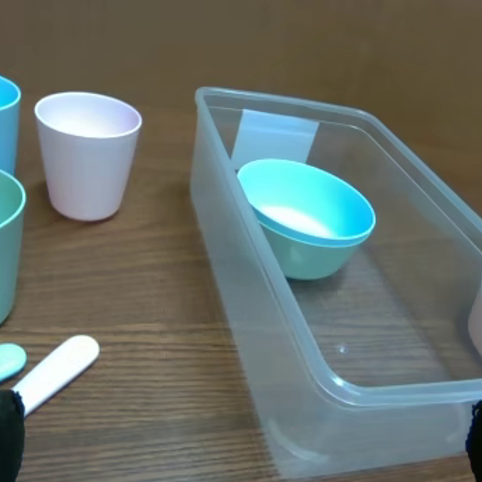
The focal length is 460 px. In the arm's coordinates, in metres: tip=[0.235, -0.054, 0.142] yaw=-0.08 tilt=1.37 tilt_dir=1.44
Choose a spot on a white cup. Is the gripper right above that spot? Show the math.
White cup: pixel (87, 124)
Spot straight below the gripper: below the picture
Offset right in the picture: about -0.113 m
Offset up in the picture: about 0.303 m
Picture right, in the arm's axes = (cos(yaw), sin(yaw)) = (cos(-0.08), sin(-0.08)) = (0.997, -0.080)
Picture up, in the arm's axes = (-sin(yaw), cos(yaw)) = (0.080, 0.997)
Move = offset right * picture right + offset up * picture up = -0.113 * (0.997, -0.080) + 0.303 * (0.080, 0.997) = (-0.088, 0.311) m
New position = tip + move = (0.235, -0.054) + (-0.088, 0.311) = (0.147, 0.257) m
Distance to move = sqrt((-0.088)^2 + 0.311^2) = 0.323 m
Lined up (within 0.02 m)? 0.323 >= 0.02, so no
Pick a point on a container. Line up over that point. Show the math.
Container: pixel (367, 373)
Spot straight below the gripper: below the picture
Offset right in the picture: about 0.129 m
Offset up in the picture: about 0.149 m
Picture right, in the arm's axes = (cos(yaw), sin(yaw)) = (cos(-0.08), sin(-0.08)) = (0.997, -0.080)
Picture up, in the arm's axes = (-sin(yaw), cos(yaw)) = (0.080, 0.997)
Move = offset right * picture right + offset up * picture up = 0.129 * (0.997, -0.080) + 0.149 * (0.080, 0.997) = (0.141, 0.138) m
New position = tip + move = (0.235, -0.054) + (0.141, 0.138) = (0.376, 0.084) m
Distance to move = sqrt(0.141^2 + 0.138^2) = 0.197 m
Lined up before the move (within 0.02 m)? 0.197 >= 0.02, so no
